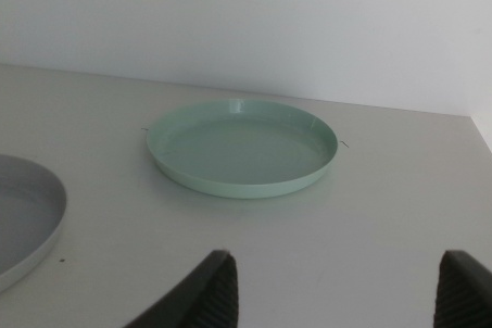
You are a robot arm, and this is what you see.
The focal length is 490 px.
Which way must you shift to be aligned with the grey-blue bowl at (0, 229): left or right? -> Looks like left.
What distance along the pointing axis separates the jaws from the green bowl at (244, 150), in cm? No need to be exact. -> 36 cm forward.
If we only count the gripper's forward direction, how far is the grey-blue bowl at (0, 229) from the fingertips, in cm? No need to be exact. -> Around 21 cm forward.
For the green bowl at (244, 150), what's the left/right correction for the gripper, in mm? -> Should be 79 mm left.
